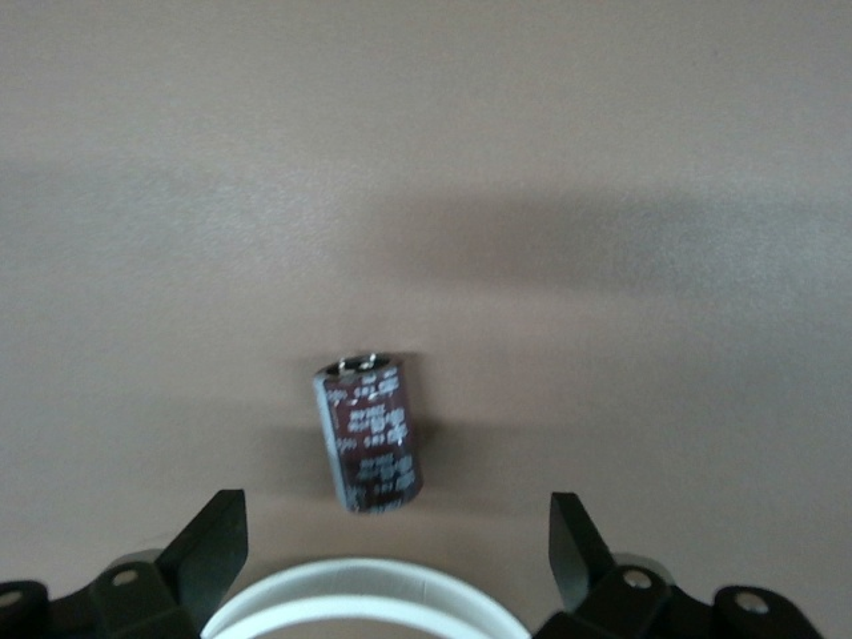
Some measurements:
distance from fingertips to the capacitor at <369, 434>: 2.9 centimeters
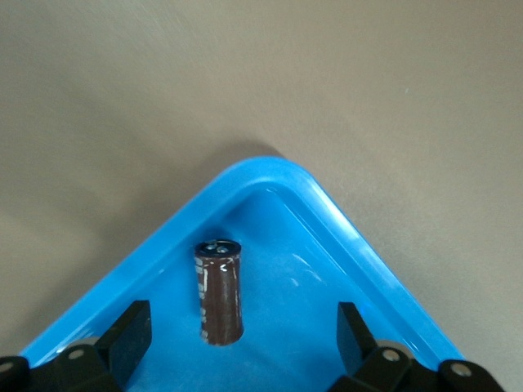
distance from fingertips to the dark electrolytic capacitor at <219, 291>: 2.5 centimeters
